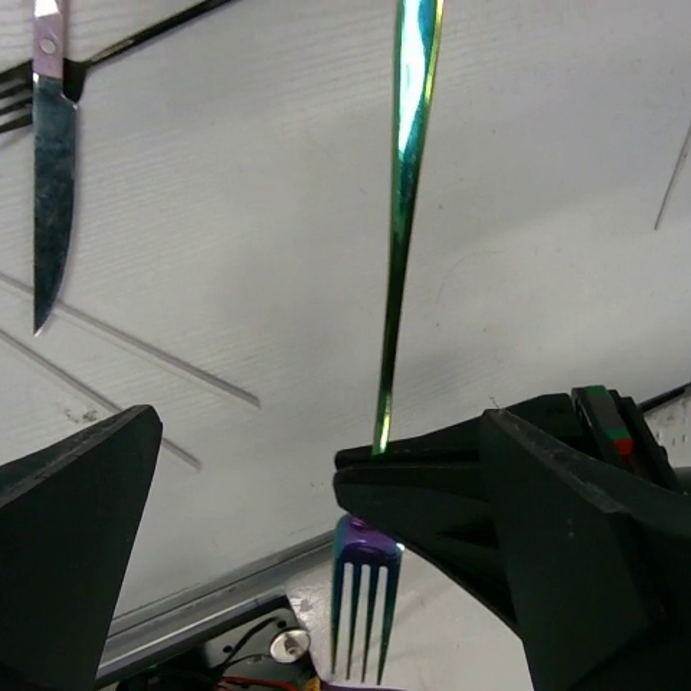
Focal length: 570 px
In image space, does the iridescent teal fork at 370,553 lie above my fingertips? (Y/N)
N.

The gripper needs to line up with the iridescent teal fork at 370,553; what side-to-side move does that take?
0.016 meters to the right.

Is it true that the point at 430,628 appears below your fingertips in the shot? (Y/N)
Y.

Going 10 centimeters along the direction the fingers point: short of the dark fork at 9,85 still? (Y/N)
Y.

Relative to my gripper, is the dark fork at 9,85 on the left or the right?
Left.

